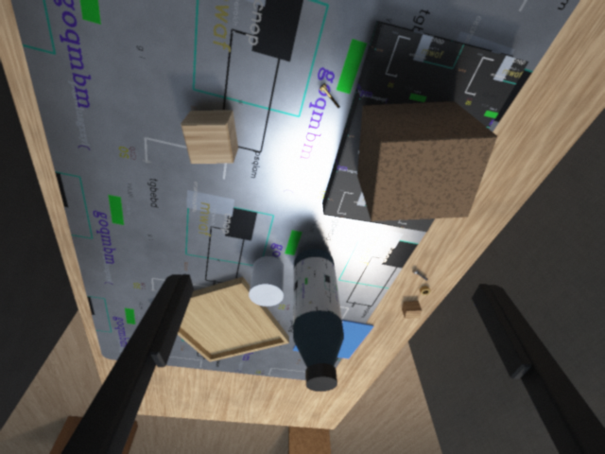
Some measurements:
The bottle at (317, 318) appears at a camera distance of 31.9 centimeters.
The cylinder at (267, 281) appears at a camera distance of 37.3 centimeters.
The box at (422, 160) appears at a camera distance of 21.6 centimeters.
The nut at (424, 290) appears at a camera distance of 45.5 centimeters.
